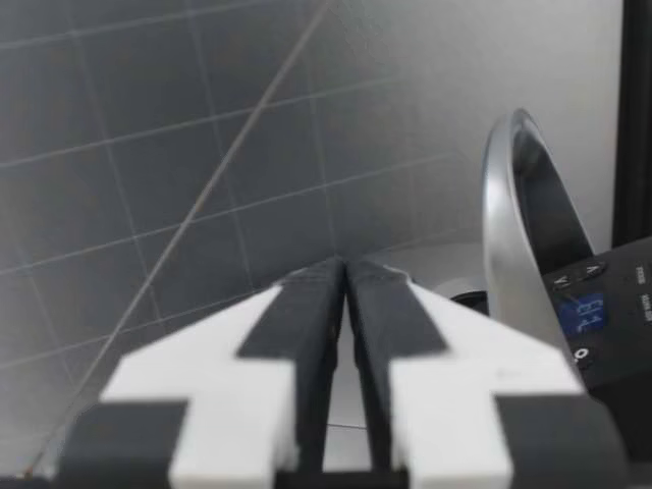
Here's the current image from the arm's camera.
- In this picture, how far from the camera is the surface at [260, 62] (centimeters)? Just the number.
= 29.9
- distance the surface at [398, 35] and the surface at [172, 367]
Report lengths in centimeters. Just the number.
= 27.7
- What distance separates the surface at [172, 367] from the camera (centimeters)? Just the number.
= 6.6
